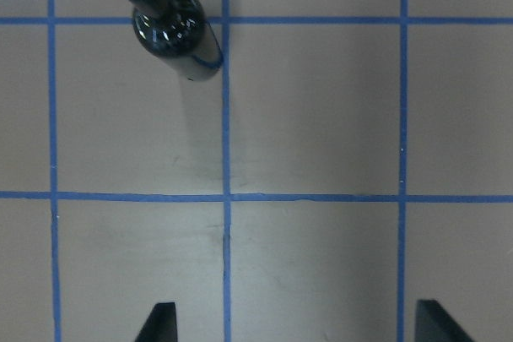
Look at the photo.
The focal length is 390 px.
**Question:** how far left-right is the bottle relative to the hand
**Answer:** 9.0 centimetres left

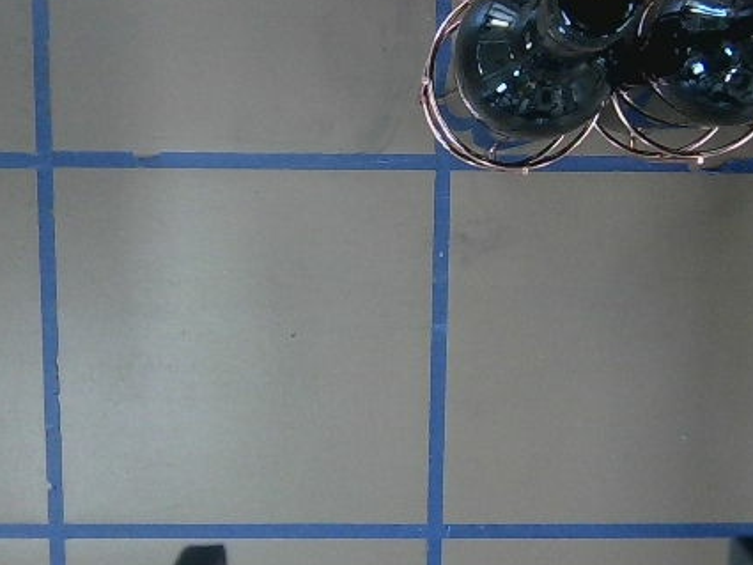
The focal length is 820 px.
**Question:** how far left-right is the bottle @ (539, 71) relative to the hand
**Answer:** 3.6 centimetres right

